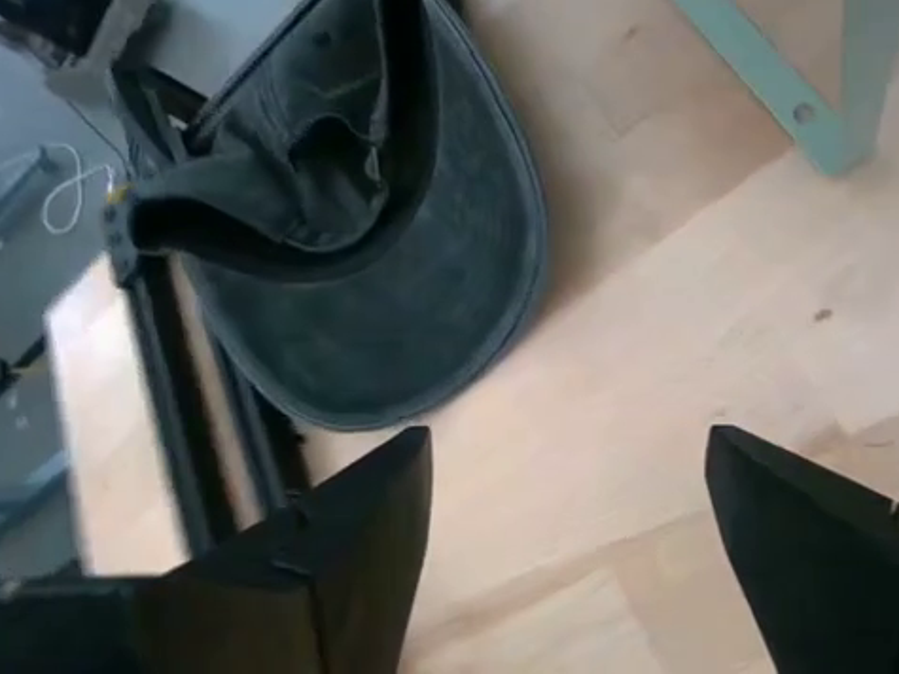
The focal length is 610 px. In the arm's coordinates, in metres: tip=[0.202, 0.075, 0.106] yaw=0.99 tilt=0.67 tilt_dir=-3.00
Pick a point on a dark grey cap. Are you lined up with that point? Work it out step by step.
Dark grey cap: at (373, 218)
Going straight down, the gripper lands at: (699, 434)
Gap right in the image ≈ -0.137 m
Gap up in the image ≈ 0.096 m
Image right, in the arm's axes = (cos(yaw), sin(yaw)) = (cos(0.99), sin(0.99)) = (0.549, 0.836)
Image up, in the arm's axes = (-sin(yaw), cos(yaw)) = (-0.836, 0.549)
Move = gap right × image right + gap up × image up = -0.137 × (0.549, 0.836) + 0.096 × (-0.836, 0.549) = (-0.155, -0.062) m
New position = tip + move = (0.202, 0.075) + (-0.155, -0.062) = (0.047, 0.013) m
Length of the move = √((-0.155)² + (-0.062)²) = 0.167 m
Lined up (within 0.02 m)? 0.167 ≥ 0.02, so no
